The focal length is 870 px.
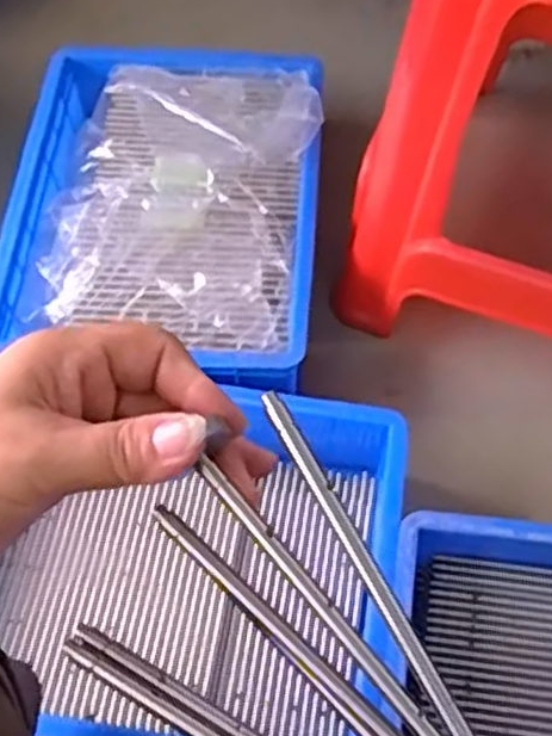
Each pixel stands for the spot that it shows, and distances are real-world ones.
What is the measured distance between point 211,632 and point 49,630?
0.447 ft

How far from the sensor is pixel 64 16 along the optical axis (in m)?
1.221

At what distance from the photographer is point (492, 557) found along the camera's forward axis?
0.711 m

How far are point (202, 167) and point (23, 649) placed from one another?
487 millimetres

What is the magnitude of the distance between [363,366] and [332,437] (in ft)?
0.346

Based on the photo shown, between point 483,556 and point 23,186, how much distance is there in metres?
0.570

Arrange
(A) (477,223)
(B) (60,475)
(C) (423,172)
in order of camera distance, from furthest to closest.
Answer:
1. (A) (477,223)
2. (C) (423,172)
3. (B) (60,475)

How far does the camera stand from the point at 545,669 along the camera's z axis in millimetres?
699

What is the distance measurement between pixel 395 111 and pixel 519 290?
0.624ft

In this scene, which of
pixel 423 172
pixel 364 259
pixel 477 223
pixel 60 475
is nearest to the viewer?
pixel 60 475

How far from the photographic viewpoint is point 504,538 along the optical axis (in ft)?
2.283

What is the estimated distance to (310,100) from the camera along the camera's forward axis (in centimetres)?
91.8

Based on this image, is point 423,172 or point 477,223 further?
point 477,223

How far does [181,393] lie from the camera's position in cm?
32.1

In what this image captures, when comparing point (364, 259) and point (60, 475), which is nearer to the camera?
point (60, 475)

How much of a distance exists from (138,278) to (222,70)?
0.293 m

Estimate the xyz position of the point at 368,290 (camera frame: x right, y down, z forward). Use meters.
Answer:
(0.094, -0.077, 0.876)

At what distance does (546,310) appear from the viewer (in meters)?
0.777

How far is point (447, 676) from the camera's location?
0.706m

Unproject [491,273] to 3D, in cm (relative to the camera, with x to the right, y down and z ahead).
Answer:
(19.3, -8.3, 77.5)

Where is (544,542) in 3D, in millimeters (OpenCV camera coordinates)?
(218, 142, 698)

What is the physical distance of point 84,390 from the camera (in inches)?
12.24

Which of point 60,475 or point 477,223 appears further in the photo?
point 477,223
